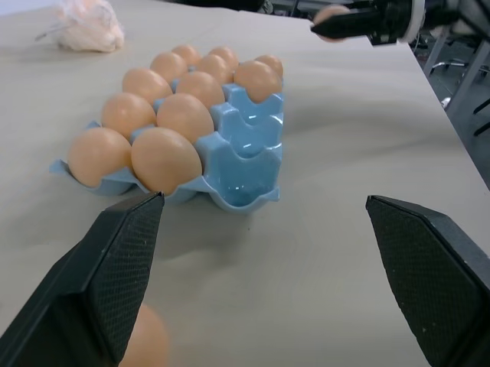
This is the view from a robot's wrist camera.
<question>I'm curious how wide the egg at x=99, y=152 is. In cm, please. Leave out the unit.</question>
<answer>3.8</answer>
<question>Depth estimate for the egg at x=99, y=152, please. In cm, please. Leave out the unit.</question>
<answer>17.8</answer>
